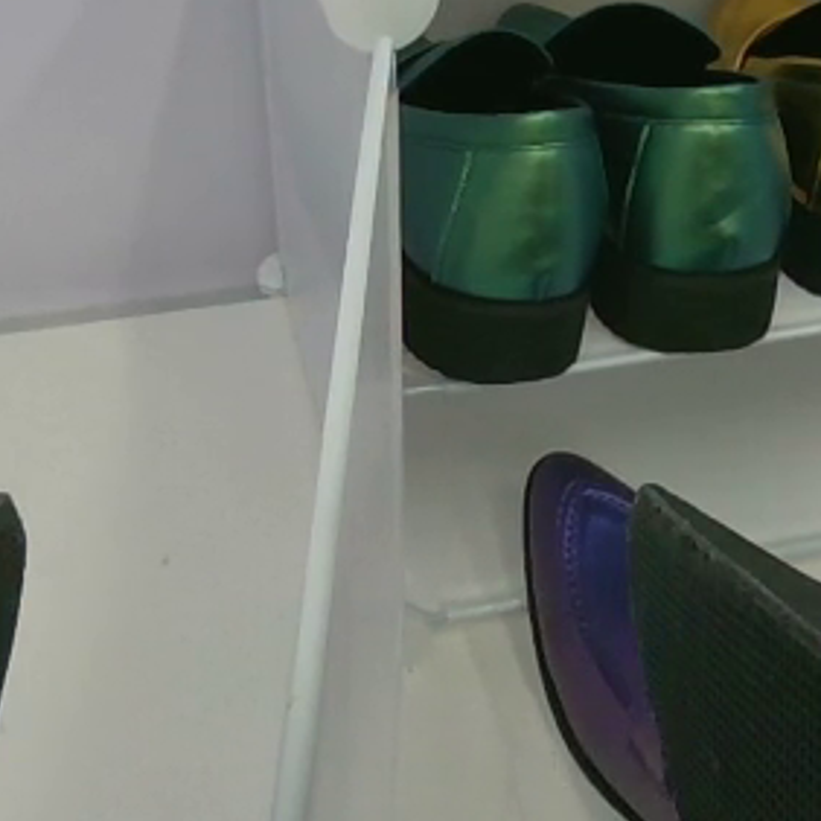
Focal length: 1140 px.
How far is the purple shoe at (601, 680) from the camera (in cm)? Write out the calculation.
True size ≈ 16.4 cm
Edge pixels: (567, 455), (621, 809)
Size in the image = √((621 - 567)² + (809 - 455)²) = 358 px
Depth = focal length × true size / size in the image = 1140 × 16.4 / 358 = 52.2 cm
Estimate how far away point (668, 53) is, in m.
0.493
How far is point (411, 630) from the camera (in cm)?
55.4
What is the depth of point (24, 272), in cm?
75.6
